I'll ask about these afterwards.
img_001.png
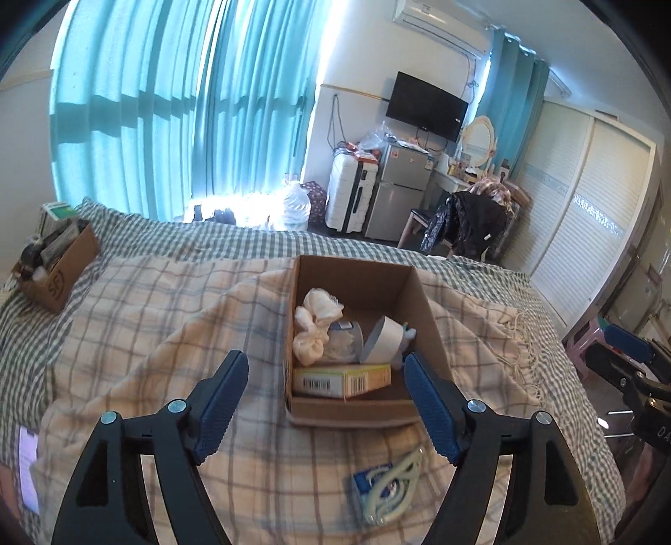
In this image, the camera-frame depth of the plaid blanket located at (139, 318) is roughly 32.5 cm.
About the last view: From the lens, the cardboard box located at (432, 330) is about 31.6 cm away.
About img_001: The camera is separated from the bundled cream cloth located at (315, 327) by 30.2 cm.
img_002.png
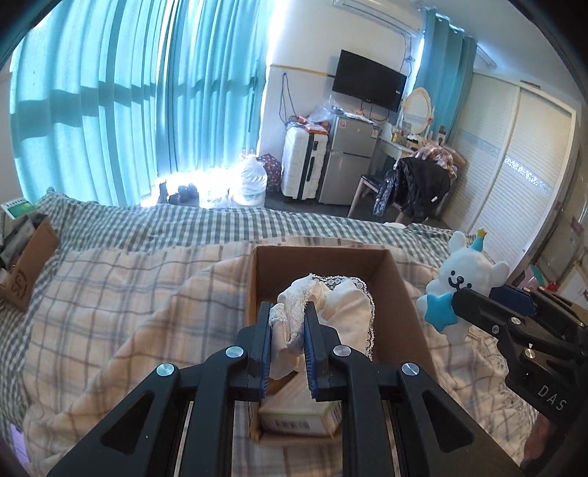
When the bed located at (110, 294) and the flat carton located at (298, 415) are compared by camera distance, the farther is the bed.
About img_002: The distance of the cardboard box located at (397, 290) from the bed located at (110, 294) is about 41.9 cm.
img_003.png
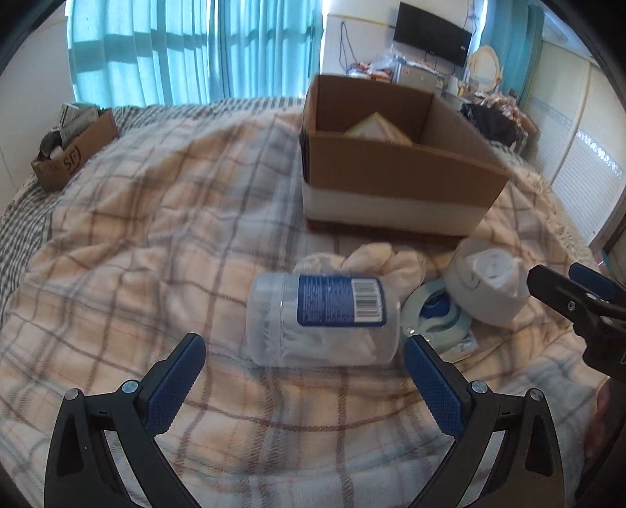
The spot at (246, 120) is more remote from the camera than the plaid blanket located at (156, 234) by 10.1 cm.
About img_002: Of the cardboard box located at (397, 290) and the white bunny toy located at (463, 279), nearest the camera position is the white bunny toy.
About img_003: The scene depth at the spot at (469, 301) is 14.4 cm.
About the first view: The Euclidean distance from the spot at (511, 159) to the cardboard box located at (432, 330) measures 280.5 cm.
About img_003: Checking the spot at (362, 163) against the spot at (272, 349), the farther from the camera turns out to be the spot at (362, 163).
